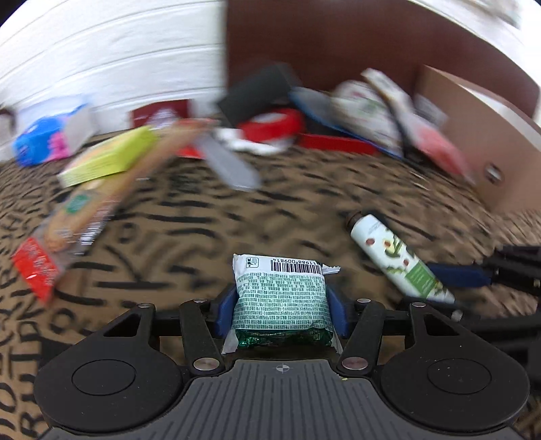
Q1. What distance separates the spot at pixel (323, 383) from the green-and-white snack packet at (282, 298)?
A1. 3.0 in

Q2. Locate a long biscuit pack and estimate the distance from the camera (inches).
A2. (80, 206), 7.1 in

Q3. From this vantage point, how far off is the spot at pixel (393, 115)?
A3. Somewhere near 11.5 in.

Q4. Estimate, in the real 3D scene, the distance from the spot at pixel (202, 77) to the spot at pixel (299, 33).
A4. I'd say 6.6 in.

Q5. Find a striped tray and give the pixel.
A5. I don't see any striped tray in this image.

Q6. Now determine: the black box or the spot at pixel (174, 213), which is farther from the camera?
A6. The farther one is the black box.

